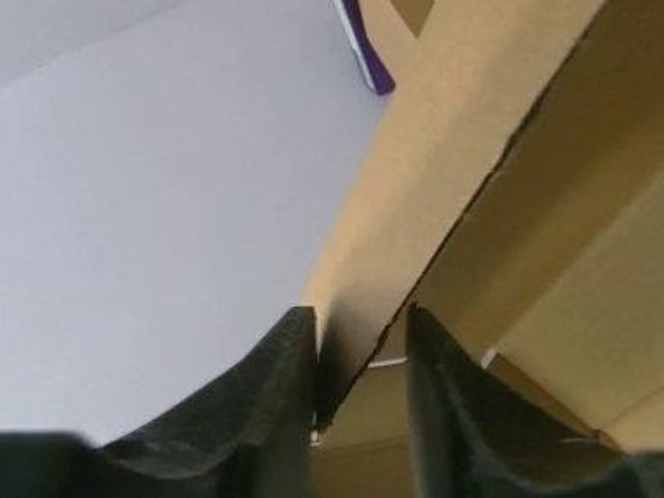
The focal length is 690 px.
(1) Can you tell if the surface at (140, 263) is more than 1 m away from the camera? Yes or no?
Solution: No
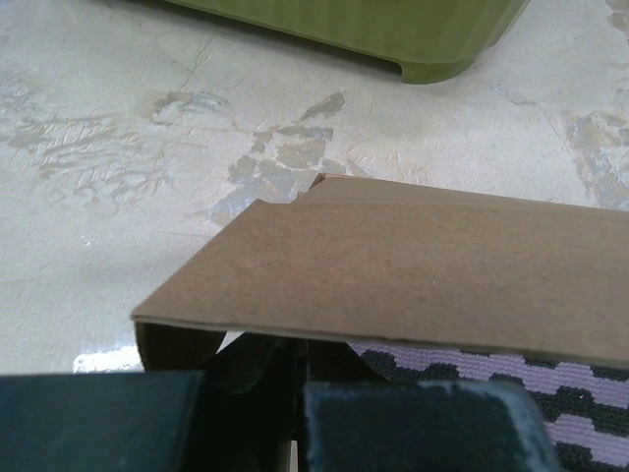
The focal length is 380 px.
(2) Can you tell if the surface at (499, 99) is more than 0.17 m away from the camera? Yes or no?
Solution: Yes
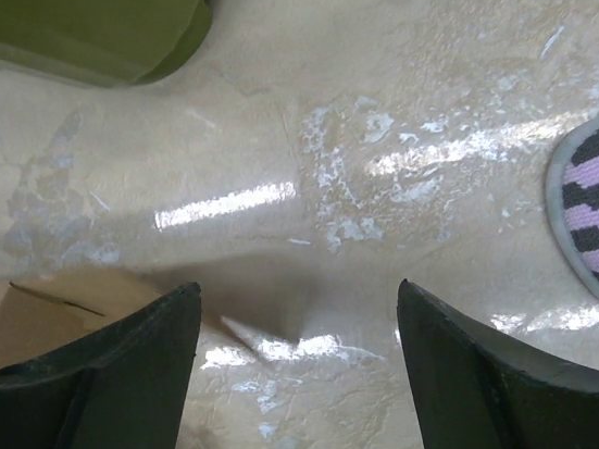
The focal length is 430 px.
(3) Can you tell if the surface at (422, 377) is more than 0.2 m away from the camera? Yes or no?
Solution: No
